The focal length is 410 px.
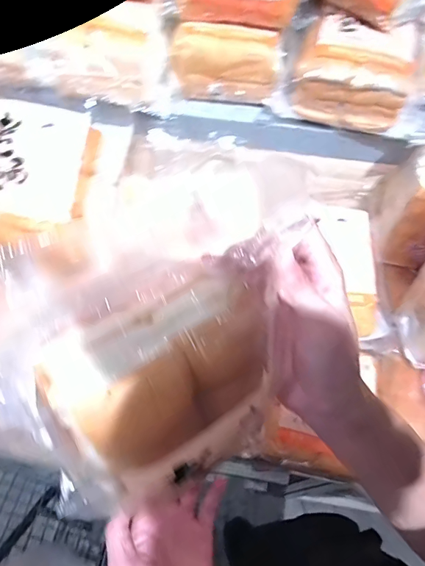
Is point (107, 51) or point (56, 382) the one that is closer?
point (56, 382)

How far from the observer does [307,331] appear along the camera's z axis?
248 millimetres

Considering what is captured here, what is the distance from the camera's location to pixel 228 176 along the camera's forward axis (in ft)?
1.90

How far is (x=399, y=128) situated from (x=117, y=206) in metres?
0.39

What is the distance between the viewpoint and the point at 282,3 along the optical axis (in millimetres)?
493

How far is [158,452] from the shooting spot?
0.835ft

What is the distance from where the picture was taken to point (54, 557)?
0.89 metres

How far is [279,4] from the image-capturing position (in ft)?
1.62

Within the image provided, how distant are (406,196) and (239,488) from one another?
1098mm

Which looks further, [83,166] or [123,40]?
[123,40]

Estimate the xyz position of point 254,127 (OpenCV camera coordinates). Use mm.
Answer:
(59, -222, 587)

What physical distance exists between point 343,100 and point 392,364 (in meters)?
0.36

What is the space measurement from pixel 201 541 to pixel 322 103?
0.53 metres

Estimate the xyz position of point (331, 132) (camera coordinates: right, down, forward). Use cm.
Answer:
(16.7, -21.1, 57.8)

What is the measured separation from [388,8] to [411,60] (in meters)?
0.07

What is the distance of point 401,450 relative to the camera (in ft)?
0.98

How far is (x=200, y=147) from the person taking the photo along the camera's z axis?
633mm

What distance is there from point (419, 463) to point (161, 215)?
0.43 metres

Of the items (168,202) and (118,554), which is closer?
(118,554)

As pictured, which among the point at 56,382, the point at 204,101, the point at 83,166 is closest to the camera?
the point at 56,382

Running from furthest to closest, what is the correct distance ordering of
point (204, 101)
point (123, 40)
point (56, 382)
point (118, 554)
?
point (204, 101) > point (123, 40) > point (118, 554) > point (56, 382)

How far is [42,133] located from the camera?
0.45 meters

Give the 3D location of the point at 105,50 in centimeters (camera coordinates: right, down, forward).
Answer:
(-14.1, -30.6, 54.2)
